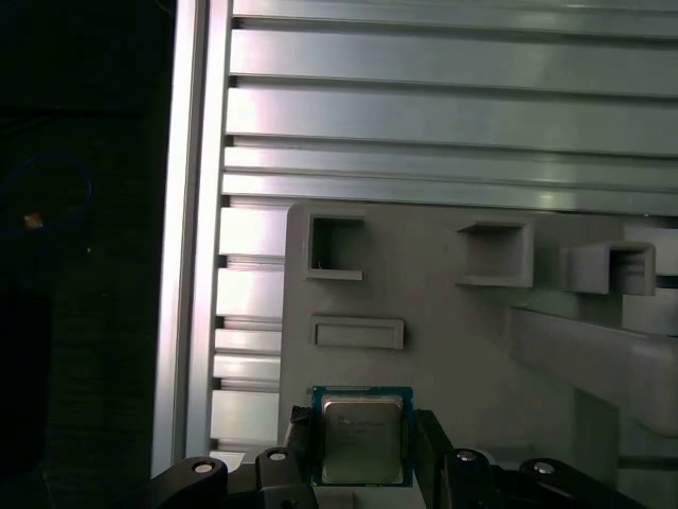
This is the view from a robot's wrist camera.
Input: Taking the cpu at <360, 439> as the closer one, how much farther is pixel <392, 92>, in centimetres? Reply in plain English.
Output: The additional distance from the camera to pixel <392, 92>, beyond the cpu at <360, 439>, is 12.9 centimeters.
Input: What is the distance between the camera and the grey fixture plate at <445, 339>, in centimetres? Reply in plain English.
Output: From where the picture was taken, the grey fixture plate at <445, 339> is about 26.7 centimeters away.
Input: How far off is the cpu at <360, 439> from the grey fixture plate at <445, 339>, in centimetres? Reply in plain English.
Output: As the crow flies, the grey fixture plate at <445, 339> to the cpu at <360, 439> is 13.1 centimeters.
Input: Taking 12 centimeters as the threshold, is pixel <420, 228> beyond it from the camera?
Output: Yes.
Input: Where along the depth axis is pixel <241, 414>, counting from the camera, in centimetres? Reply in plain English.
Output: The estimated depth of pixel <241, 414> from the camera is 27.2 centimeters.
Input: Looking at this photo, what's the depth of pixel <268, 142>, in centimetres? Reply in plain English.
Output: The estimated depth of pixel <268, 142> from the camera is 27.9 centimeters.
Input: dist pixel <641, 298> to pixel <420, 228>, in centimetres? Reply in plain English.
Output: Pixel <641, 298> and pixel <420, 228> are 15.6 centimeters apart.
